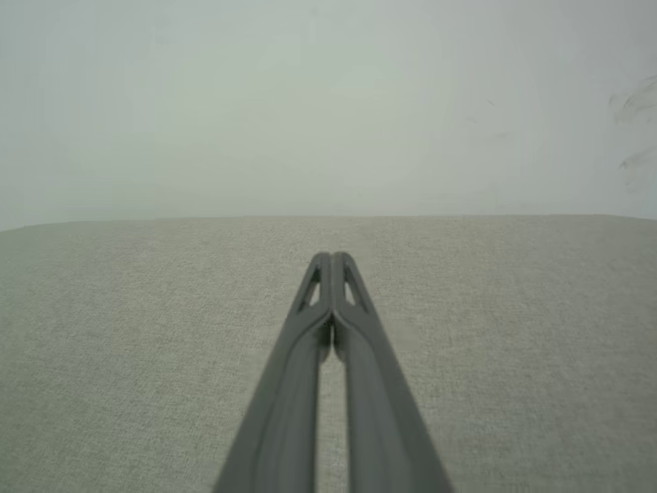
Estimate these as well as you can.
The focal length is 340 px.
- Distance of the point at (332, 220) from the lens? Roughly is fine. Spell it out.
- forty-five centimetres
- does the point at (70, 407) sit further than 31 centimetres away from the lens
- no
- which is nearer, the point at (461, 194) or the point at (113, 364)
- the point at (113, 364)
